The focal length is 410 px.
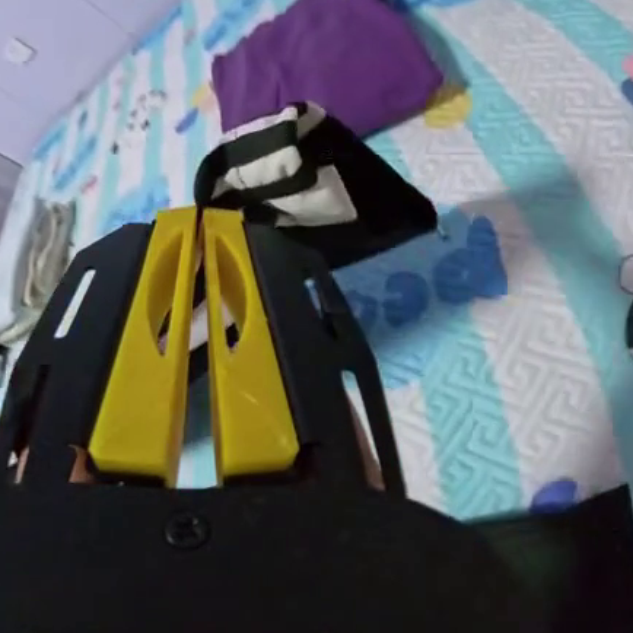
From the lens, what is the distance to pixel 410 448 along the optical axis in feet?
1.154

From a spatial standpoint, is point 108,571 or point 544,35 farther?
point 544,35

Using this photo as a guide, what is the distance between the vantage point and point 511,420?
32.1cm

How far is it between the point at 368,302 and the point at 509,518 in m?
0.235

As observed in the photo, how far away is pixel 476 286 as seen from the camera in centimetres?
36.5

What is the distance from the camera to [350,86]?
42.1 cm

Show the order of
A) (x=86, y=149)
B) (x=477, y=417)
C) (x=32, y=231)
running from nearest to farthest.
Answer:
(x=477, y=417) → (x=32, y=231) → (x=86, y=149)

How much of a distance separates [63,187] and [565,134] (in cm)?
124.1

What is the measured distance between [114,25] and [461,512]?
1.601 meters

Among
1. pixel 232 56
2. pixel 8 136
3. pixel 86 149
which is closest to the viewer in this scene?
pixel 232 56

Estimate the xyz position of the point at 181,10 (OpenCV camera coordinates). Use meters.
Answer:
(-0.374, -0.934, 0.980)

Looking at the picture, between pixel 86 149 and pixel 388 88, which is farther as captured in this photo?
pixel 86 149

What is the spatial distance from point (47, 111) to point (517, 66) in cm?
172.7

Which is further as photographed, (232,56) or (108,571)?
(232,56)

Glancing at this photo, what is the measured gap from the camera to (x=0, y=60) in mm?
1028

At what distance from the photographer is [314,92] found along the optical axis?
445 mm

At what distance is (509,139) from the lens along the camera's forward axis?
37.5cm

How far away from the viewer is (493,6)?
0.403m

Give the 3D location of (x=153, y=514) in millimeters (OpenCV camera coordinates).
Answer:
(-20, 28, 52)

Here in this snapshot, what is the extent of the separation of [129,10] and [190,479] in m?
1.438

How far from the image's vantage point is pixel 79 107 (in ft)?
4.059

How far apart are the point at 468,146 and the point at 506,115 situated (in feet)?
0.173

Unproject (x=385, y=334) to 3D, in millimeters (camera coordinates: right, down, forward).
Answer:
(66, 18, 399)
